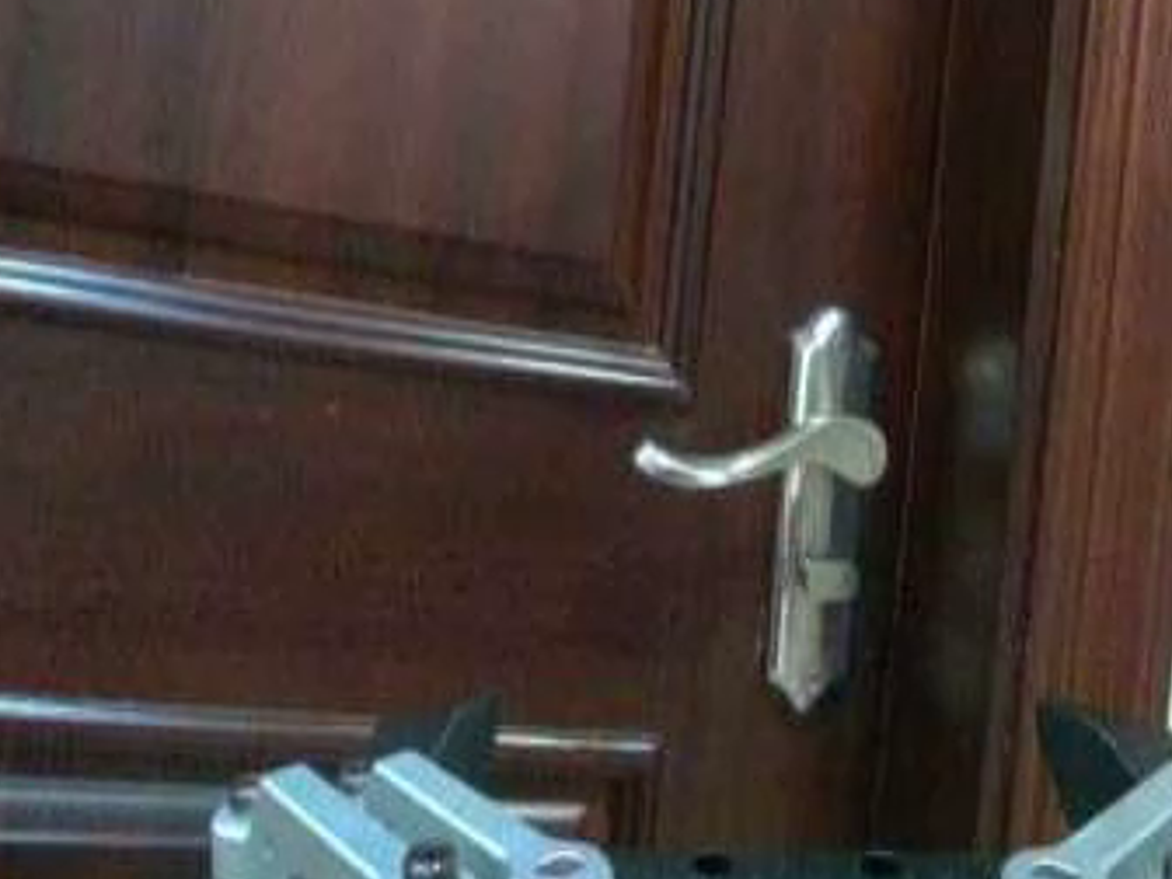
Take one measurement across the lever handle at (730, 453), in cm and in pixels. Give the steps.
Physical span: about 11.1 cm
Edge pixels: (636, 456), (883, 450)
Apparent span = sqrt((883 - 636)^2 + (456 - 450)^2) = 247 px
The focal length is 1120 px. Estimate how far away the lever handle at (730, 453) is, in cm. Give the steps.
Depth = focal length * physical span / apparent span = 1120 * 11.1 / 247 = 50.3 cm
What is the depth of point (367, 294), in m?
0.476
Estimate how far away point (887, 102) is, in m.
0.534
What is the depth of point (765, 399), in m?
0.524
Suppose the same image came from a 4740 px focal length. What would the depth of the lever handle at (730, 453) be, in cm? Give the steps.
Depth = focal length * physical span / apparent span = 4740 * 11.1 / 247 = 213.0 cm
